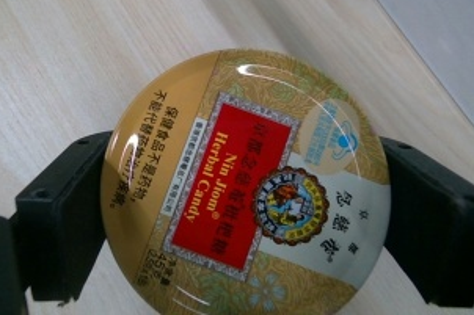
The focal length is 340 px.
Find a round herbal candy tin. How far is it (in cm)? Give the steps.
Pixel: (247, 198)
Edge pixels: (102, 181), (386, 181)
Size in pixels = 386 - 102 = 284 px
Physical size ~ 6.0 cm
Depth = focal length * physical size / size in pixels = 340 * 6.0 / 284 = 7.2 cm
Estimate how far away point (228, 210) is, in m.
0.070
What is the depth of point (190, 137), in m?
0.072
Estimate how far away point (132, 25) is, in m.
0.141
